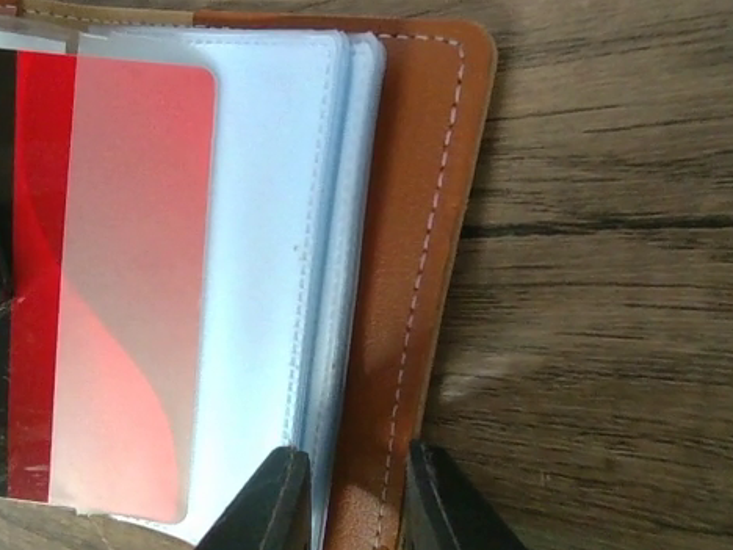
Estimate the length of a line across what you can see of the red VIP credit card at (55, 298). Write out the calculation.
True size ≈ 8.5 cm
Edge pixels: (42, 500), (72, 57)
Size in pixels = sqrt((72 - 42)^2 + (500 - 57)^2) = 444 px
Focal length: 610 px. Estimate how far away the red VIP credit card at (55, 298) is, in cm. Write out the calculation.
Distance from the camera = focal length * true size / size in pixels = 610 * 8.5 / 444 = 11.7 cm
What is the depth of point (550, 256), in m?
0.084
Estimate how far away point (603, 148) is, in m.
0.080
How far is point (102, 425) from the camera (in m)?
0.114
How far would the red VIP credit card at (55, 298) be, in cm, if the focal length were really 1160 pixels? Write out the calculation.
Distance from the camera = focal length * true size / size in pixels = 1160 * 8.5 / 444 = 22.2 cm
